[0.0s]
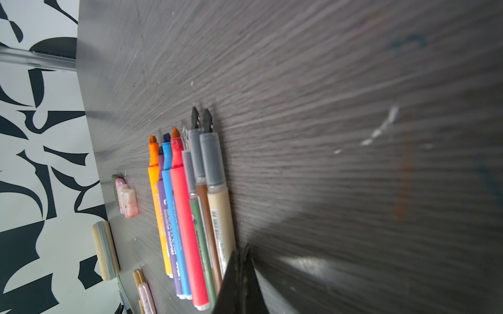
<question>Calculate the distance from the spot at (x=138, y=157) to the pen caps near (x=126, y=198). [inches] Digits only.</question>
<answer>3.1</answer>
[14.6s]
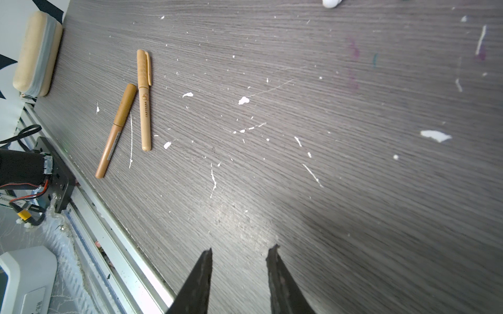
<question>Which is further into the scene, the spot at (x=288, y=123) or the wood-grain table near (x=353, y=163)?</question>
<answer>spot at (x=288, y=123)</answer>
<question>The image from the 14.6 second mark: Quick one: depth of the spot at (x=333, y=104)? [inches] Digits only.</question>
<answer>5.3</answer>
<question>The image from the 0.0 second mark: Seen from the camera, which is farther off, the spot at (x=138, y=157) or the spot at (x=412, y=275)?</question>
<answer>spot at (x=138, y=157)</answer>
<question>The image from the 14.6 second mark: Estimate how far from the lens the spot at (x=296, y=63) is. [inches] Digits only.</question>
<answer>6.0</answer>
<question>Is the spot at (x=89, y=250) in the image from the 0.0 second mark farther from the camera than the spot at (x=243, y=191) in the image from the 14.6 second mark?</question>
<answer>Yes</answer>
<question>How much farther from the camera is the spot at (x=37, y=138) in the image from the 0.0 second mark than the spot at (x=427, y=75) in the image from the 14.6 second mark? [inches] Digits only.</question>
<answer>17.7</answer>
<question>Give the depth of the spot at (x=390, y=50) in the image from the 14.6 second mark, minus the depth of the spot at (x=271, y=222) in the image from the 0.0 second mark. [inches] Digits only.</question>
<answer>1.6</answer>
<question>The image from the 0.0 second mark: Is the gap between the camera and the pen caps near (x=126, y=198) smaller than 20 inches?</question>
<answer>Yes</answer>
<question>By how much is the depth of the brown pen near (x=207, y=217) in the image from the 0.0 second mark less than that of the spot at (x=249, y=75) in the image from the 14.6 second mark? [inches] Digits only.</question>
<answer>2.7</answer>
